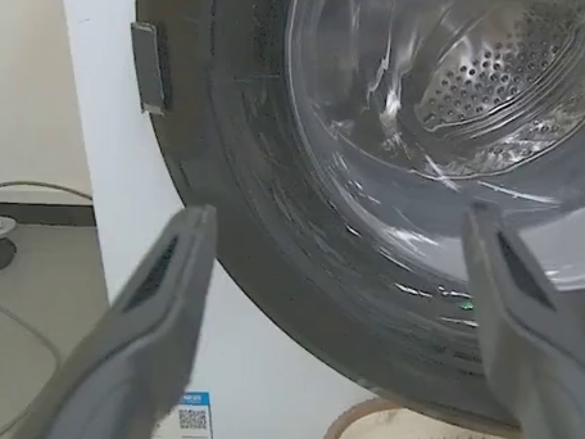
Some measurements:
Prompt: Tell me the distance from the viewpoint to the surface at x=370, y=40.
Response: ~471 mm

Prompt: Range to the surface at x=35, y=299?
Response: ~996 mm

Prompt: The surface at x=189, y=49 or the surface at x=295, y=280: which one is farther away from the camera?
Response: the surface at x=295, y=280

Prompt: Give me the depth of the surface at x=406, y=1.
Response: ~458 mm

